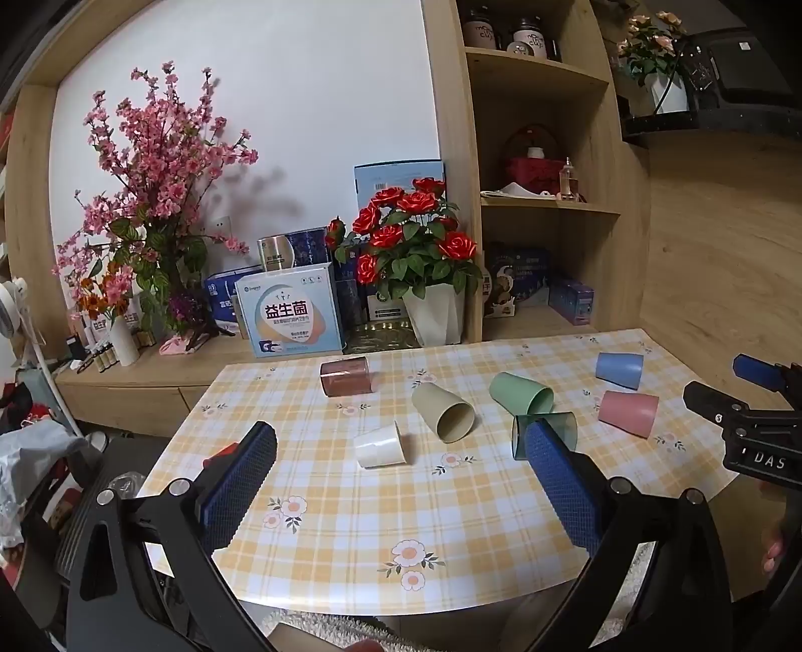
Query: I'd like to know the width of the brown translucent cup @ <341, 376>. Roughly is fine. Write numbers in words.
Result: ten centimetres
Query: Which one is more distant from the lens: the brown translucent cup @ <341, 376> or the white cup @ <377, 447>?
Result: the brown translucent cup
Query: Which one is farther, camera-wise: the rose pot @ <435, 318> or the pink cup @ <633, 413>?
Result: the rose pot
